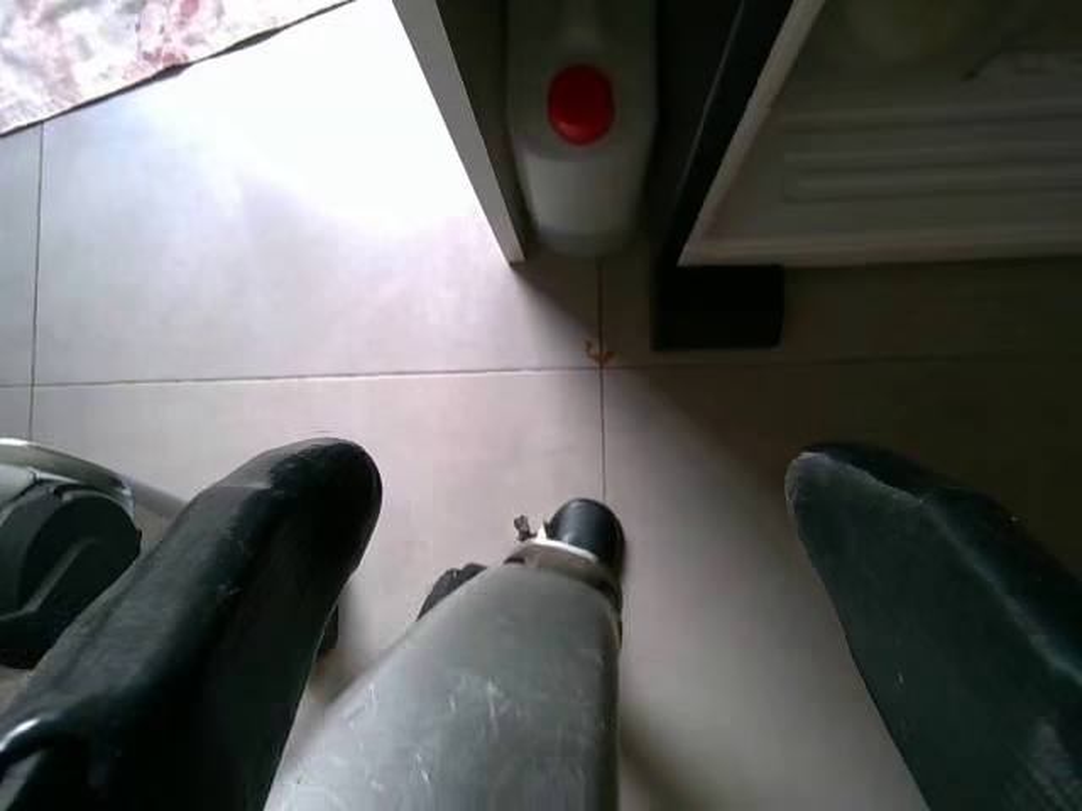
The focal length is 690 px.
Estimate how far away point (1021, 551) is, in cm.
6.4
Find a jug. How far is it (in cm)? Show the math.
Position in the image: (582, 127)
Edges: (509, 128), (655, 128)
Apparent size = 655 − 509 = 146 px
Physical size ≈ 9.1 cm
Depth = focal length × physical size ÷ apparent size = 690 × 9.1 ÷ 146 = 43.0 cm
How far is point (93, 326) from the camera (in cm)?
70.7
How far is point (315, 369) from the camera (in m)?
0.670
